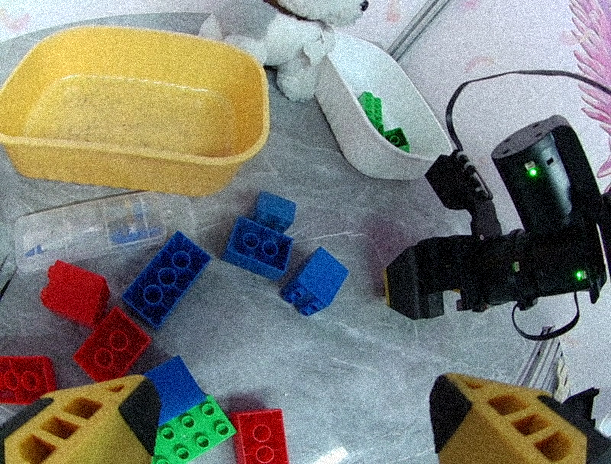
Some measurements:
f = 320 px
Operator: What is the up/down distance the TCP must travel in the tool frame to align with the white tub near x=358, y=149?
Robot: 1.7 centimeters up
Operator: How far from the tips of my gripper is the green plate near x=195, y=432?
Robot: About 12.4 centimeters
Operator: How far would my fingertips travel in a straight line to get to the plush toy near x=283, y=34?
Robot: About 31.3 centimeters
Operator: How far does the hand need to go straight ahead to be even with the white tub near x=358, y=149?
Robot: About 28.5 centimeters
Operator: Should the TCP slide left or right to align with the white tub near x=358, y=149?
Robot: Right
